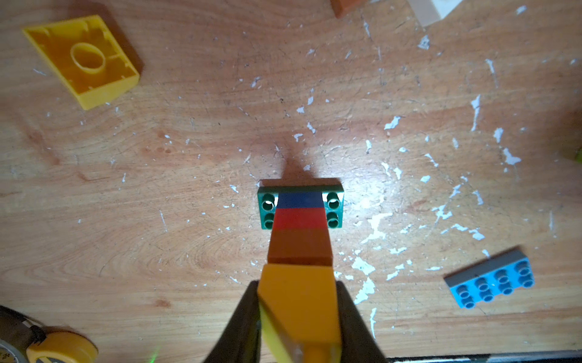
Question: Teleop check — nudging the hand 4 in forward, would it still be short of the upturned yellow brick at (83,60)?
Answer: no

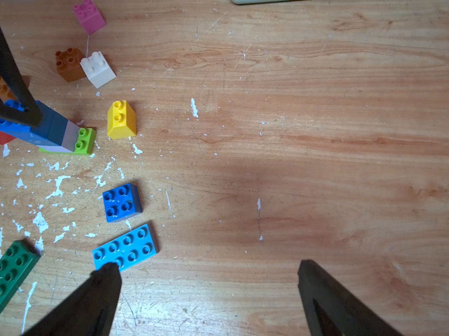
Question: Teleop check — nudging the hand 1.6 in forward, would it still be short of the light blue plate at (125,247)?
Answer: yes

